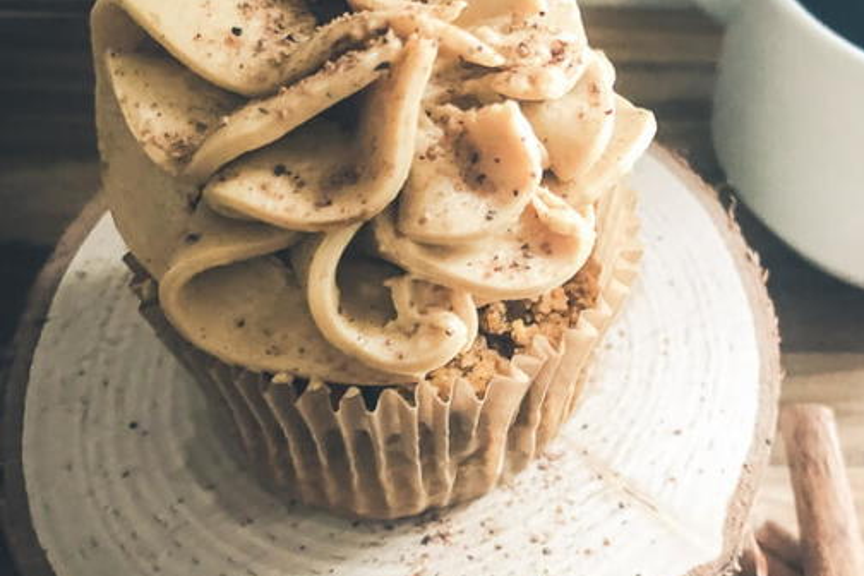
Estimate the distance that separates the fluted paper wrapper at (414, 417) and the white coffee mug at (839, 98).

9.1 cm

